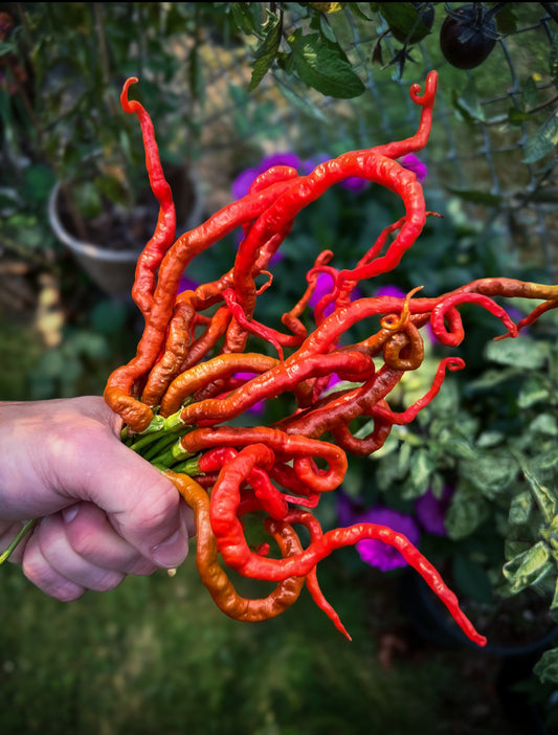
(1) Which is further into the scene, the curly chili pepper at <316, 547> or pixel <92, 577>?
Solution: pixel <92, 577>
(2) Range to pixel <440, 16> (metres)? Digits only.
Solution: 0.580
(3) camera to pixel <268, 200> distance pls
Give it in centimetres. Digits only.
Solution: 53.1
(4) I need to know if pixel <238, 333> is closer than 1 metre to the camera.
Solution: yes
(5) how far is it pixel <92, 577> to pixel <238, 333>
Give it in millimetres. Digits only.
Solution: 218
